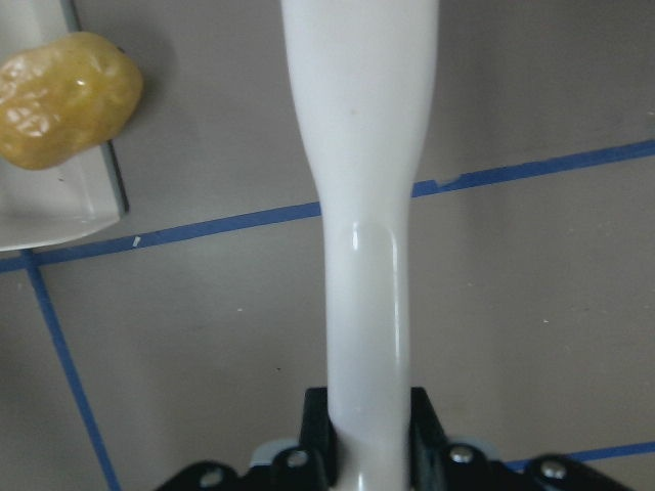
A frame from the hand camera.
Which is closer: the surface at x=130, y=331, the surface at x=428, y=39?
=> Closer: the surface at x=428, y=39
Quick one: depth of the surface at x=473, y=277? [centimetres] Round it.
=> 34 centimeters.
When you look at this picture and think about how far things are from the camera, which would you say is nearer, the surface at x=205, y=426 or the surface at x=105, y=33?
=> Should be the surface at x=105, y=33.
Need depth of the surface at x=402, y=193 from the camera. [centimetres] Round it.
=> Maybe 12 centimeters.
